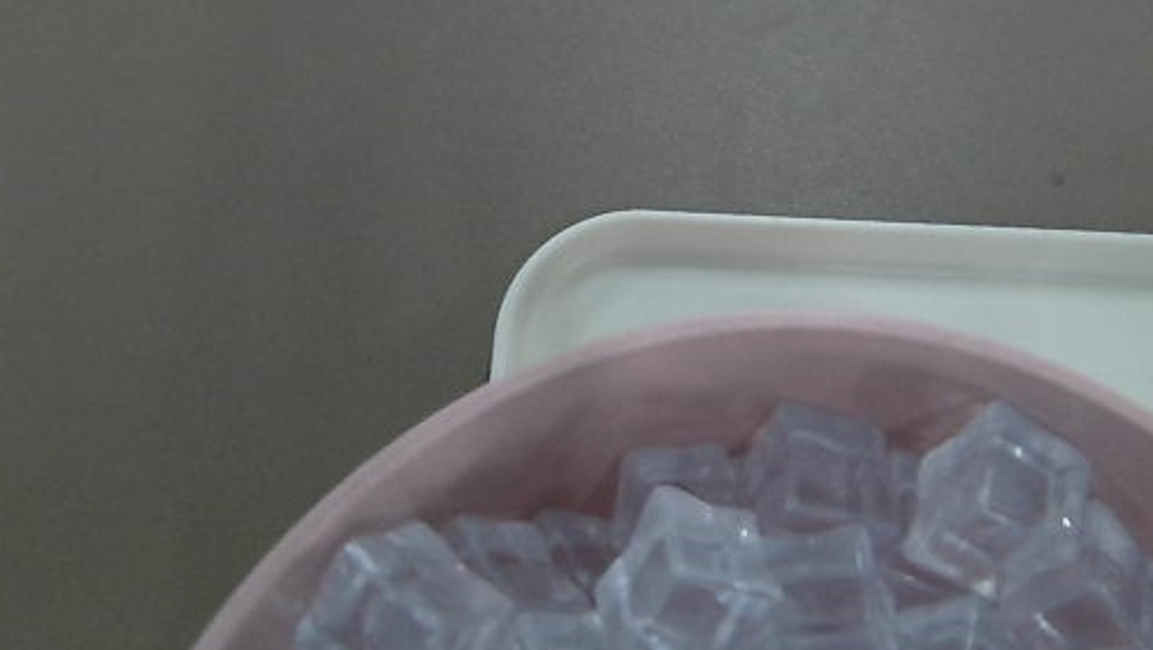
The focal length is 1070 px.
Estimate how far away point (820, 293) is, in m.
0.28
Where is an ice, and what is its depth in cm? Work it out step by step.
Location: (1005, 484)
Edges: (917, 563), (1056, 440)
Apparent span = √((1056 - 917)² + (563 - 440)²) = 186 px
True span ≈ 3.1 cm
Distance from the camera = focal length × true span / apparent span = 1070 × 3.1 / 186 = 17.8 cm
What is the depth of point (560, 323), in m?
0.27
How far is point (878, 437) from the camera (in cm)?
19.2
